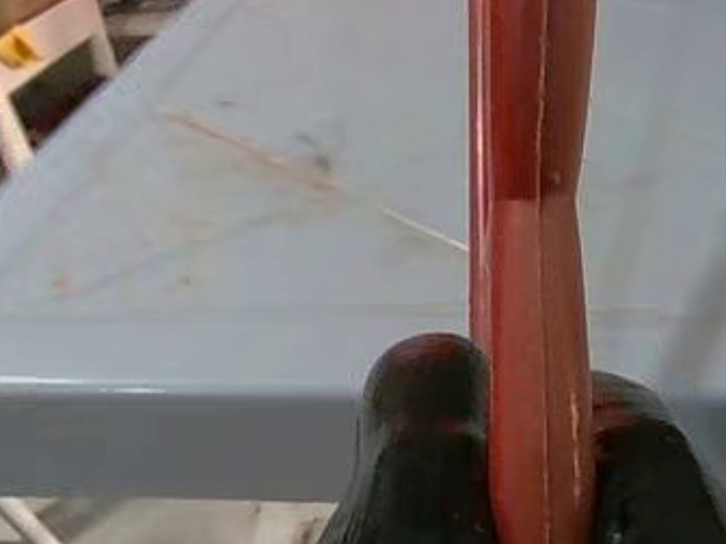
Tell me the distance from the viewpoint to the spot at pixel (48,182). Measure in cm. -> 32.5 cm
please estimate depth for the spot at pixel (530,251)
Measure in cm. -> 8.0 cm
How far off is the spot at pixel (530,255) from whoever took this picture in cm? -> 7.9 cm
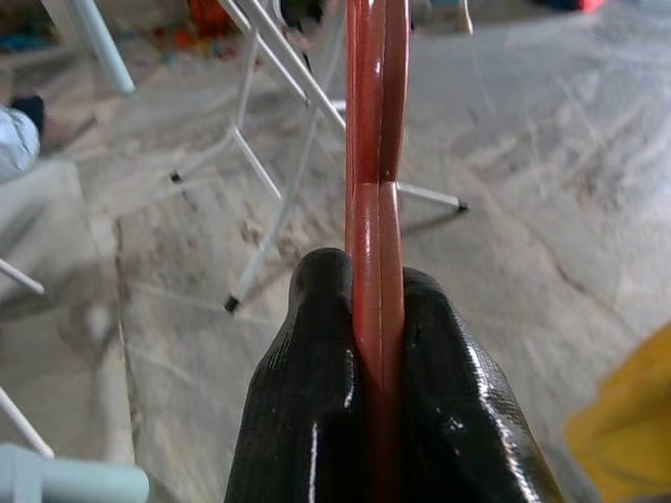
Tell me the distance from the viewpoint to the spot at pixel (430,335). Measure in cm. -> 6.4 cm
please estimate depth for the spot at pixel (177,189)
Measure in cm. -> 116.9 cm
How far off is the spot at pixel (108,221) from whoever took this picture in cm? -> 111.4 cm
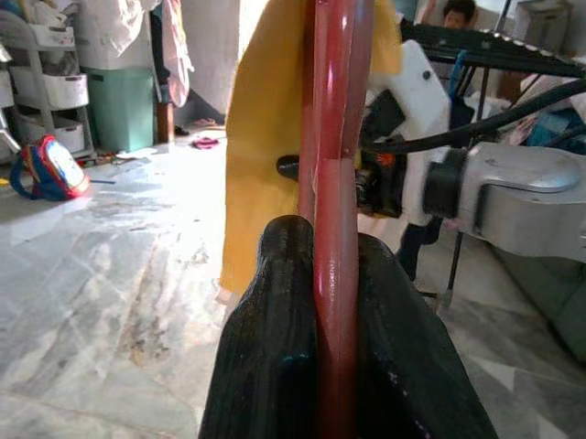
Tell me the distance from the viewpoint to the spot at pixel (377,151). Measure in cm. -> 23.6 cm
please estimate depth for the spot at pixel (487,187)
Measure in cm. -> 23.5 cm
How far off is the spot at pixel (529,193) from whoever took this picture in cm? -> 22.4 cm
